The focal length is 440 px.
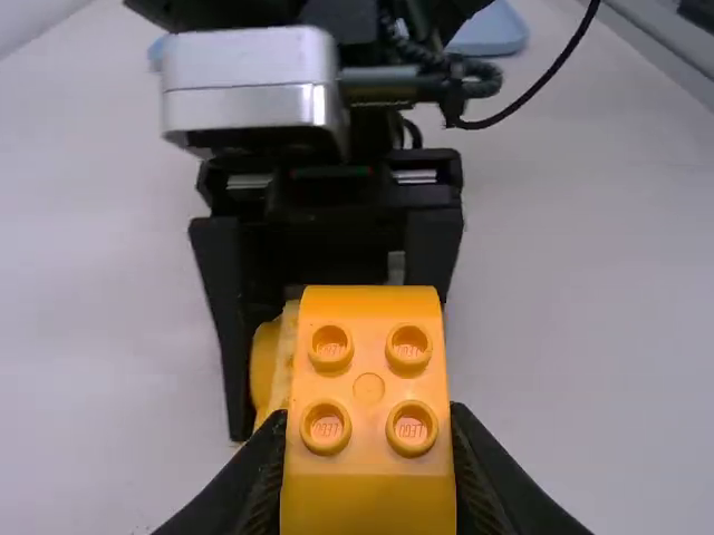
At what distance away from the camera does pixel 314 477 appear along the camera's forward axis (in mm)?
79

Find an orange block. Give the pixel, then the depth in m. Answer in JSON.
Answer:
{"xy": [368, 372], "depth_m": 0.090}

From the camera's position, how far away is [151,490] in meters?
0.155

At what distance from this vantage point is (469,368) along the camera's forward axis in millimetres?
184

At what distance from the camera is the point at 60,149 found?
33.5 cm

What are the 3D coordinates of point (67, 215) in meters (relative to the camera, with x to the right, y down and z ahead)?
(-0.190, -0.036, 0.274)

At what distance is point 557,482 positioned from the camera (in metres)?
0.151

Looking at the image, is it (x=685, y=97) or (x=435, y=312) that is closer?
(x=435, y=312)

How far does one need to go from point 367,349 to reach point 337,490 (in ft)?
0.091

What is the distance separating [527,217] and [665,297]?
80mm

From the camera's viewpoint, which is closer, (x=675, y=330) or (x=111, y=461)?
(x=111, y=461)

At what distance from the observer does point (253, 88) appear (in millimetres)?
98

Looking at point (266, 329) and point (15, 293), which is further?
point (15, 293)

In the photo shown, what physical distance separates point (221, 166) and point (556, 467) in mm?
165

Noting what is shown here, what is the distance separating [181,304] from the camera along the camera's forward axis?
216 millimetres

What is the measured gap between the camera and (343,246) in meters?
0.189

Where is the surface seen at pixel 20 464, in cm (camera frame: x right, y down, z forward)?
(-13.1, 7.3, 16.4)

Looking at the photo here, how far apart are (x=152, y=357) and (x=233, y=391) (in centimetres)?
6.6
